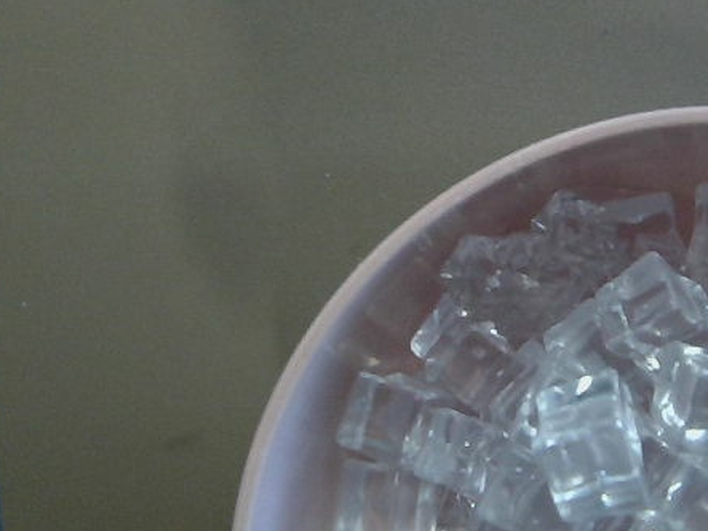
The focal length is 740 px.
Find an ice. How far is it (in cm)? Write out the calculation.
Pixel: (385, 517)
Edges: (338, 500), (435, 521)
Size in pixels = sqrt((435 - 338)**2 + (521 - 500)**2) = 99 px
Real size ~ 2.7 cm
Depth = focal length * real size / size in pixels = 740 * 2.7 / 99 = 20.2 cm
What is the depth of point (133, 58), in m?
0.25
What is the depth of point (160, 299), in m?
0.25
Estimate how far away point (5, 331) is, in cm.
25.4
